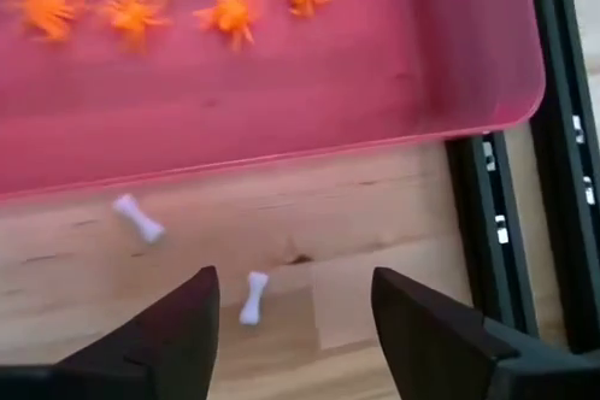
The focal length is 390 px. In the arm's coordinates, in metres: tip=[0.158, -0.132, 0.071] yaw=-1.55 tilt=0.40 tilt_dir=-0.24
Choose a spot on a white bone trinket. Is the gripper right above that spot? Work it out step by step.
White bone trinket: at (252, 296)
Spot straight below the gripper: (267, 258)
Gap right in the picture ≈ -0.008 m
Gap up in the picture ≈ -0.019 m
Picture right, in the arm's axes = (cos(yaw), sin(yaw)) = (cos(-1.55), sin(-1.55)) = (0.021, -1.000)
Picture up, in the arm's axes = (-sin(yaw), cos(yaw)) = (1.000, 0.021)
Move = gap right * picture right + gap up * picture up = -0.008 * (0.021, -1.000) + (-0.019) * (1.000, 0.021) = (-0.019, 0.008) m
New position = tip + move = (0.158, -0.132) + (-0.019, 0.008) = (0.139, -0.124) m
Length of the move = sqrt((-0.019)^2 + 0.008^2) = 0.021 m
Lined up (within 0.02 m)? 0.021 >= 0.02, so no
